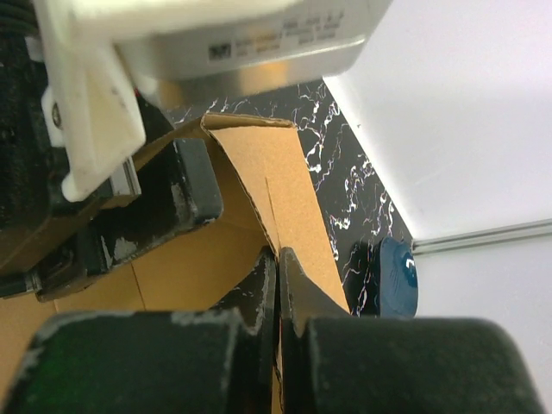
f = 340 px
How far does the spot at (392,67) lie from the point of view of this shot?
0.597 metres
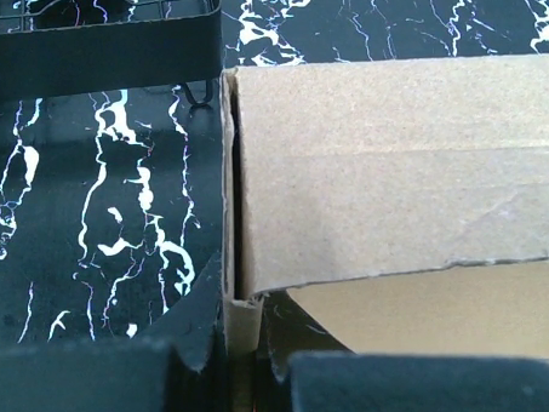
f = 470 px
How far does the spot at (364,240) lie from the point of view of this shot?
0.075 metres
